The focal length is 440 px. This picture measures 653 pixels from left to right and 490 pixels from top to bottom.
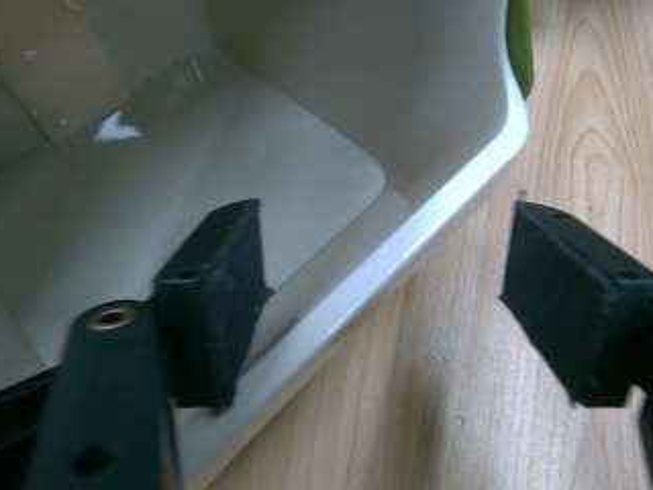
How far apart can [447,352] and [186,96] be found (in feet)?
0.49

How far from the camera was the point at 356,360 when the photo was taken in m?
0.14

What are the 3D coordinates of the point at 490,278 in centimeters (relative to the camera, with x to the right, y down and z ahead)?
(5.8, 1.2, 15.2)

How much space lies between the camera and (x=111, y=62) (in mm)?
182

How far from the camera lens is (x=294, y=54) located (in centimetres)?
17.5

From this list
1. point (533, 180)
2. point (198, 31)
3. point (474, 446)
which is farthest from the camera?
point (198, 31)

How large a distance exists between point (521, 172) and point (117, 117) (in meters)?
0.17

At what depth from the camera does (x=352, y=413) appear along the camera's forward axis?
13.4 cm

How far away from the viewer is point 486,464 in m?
0.12

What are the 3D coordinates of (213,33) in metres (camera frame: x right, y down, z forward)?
(-0.051, -0.096, 0.203)

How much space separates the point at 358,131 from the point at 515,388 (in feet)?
0.35

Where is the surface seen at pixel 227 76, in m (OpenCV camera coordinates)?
(-0.044, -0.075, 0.199)

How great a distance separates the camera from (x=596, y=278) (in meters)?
0.07

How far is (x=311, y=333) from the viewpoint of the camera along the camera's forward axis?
0.08m

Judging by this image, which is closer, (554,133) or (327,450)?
(327,450)

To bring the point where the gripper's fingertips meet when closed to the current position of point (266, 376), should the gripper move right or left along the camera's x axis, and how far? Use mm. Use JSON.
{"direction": "left", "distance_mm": 27}

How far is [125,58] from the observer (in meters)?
0.19

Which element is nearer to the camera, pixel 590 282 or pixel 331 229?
pixel 590 282

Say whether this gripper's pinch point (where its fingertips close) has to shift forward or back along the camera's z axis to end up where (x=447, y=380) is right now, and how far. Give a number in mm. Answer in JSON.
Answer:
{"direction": "forward", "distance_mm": 26}

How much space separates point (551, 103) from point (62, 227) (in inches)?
8.07

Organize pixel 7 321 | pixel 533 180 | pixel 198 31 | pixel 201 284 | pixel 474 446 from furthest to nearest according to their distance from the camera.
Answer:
pixel 198 31 → pixel 533 180 → pixel 7 321 → pixel 474 446 → pixel 201 284

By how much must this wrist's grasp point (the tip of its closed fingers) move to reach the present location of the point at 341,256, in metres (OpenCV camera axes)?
(-0.012, 0.002, 0.043)

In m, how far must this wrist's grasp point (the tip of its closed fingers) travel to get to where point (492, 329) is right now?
0.06

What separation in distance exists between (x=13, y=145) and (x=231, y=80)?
88mm

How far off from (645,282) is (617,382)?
0.02 m

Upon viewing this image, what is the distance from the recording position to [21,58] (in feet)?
0.52

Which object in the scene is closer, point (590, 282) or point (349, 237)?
point (590, 282)
